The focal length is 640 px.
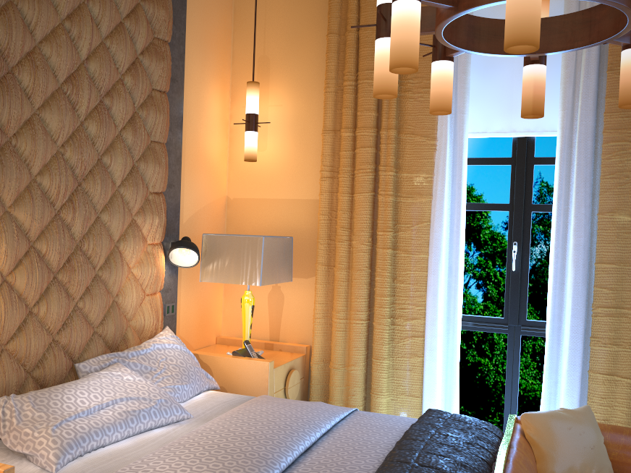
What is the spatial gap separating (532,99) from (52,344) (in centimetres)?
235

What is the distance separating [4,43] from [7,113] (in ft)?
0.92

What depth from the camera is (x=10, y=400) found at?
8.32 feet

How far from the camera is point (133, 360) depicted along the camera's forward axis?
3.27 metres

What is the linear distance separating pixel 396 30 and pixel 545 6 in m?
0.97

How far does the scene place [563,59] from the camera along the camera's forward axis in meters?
3.81

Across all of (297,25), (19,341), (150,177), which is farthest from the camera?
(297,25)

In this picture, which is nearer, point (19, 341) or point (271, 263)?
point (19, 341)

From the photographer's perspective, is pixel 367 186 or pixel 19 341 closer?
pixel 19 341

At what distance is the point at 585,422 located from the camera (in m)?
2.90

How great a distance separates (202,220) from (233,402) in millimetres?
1397

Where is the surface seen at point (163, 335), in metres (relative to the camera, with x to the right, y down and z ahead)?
(-0.86, 0.56, 3.58)

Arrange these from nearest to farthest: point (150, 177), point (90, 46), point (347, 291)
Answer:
point (90, 46) < point (150, 177) < point (347, 291)

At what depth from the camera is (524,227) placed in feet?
13.7

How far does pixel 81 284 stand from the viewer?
308 centimetres

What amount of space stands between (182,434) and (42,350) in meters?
0.74

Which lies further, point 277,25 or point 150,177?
point 277,25

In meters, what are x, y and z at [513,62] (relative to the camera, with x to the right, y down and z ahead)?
(1.27, -1.12, 4.19)

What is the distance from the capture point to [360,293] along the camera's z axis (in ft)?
13.3

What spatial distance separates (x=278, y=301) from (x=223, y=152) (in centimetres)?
114

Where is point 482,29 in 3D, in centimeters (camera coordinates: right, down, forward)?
(61, -76, 241)

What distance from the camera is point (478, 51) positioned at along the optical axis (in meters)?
2.40

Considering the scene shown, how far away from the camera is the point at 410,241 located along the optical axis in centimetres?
403
